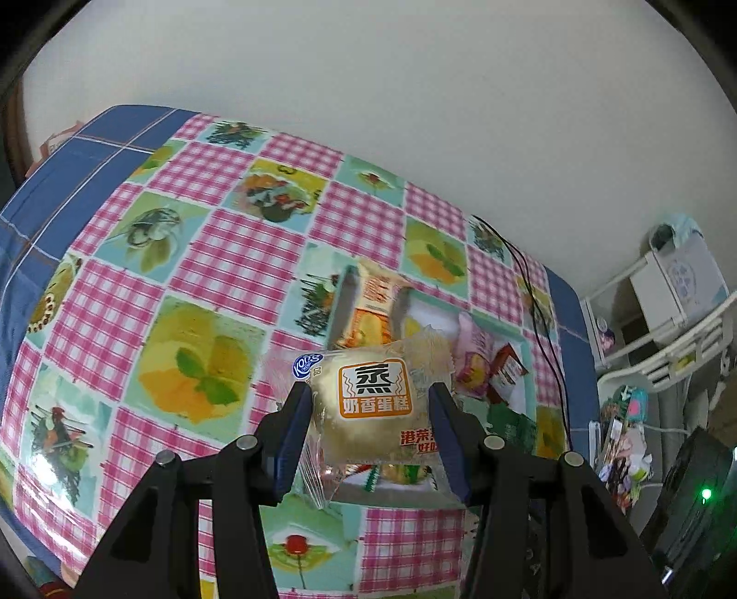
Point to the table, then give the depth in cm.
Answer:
(139, 286), 21.8 cm

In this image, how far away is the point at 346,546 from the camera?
0.192 metres

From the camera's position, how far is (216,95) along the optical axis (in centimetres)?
34.2

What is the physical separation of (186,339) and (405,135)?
1.449 ft

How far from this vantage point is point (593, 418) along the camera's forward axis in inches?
17.20

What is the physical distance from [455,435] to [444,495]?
0.240m

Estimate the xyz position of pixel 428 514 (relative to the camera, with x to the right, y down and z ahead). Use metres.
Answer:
(0.064, 0.206, 0.238)

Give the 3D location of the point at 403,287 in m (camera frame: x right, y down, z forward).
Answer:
(0.038, -0.031, 0.295)

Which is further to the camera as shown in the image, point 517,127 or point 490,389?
point 517,127

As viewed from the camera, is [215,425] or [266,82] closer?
[215,425]

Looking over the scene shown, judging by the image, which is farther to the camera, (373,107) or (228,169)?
(373,107)

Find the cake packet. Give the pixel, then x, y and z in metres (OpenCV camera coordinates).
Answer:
(375, 410), at (0.003, 0.037, 0.108)

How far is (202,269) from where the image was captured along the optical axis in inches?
10.20

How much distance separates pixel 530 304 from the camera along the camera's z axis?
46.5 centimetres

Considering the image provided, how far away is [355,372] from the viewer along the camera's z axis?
0.113m

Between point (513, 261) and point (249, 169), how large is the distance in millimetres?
499

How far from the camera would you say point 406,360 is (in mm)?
116

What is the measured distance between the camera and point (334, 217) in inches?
14.04

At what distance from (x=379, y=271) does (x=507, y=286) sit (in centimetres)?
28.7
